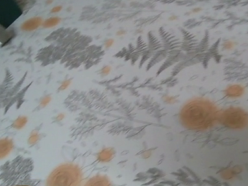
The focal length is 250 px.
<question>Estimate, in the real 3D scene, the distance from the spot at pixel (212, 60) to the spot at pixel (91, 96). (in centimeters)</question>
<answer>17.3</answer>
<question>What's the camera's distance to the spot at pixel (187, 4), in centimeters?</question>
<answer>42.5</answer>
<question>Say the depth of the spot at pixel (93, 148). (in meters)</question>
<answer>0.308</answer>
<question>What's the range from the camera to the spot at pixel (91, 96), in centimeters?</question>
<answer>35.7</answer>
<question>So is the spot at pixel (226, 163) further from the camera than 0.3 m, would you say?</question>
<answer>No.</answer>
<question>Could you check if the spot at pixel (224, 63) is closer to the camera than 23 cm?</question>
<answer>No.</answer>
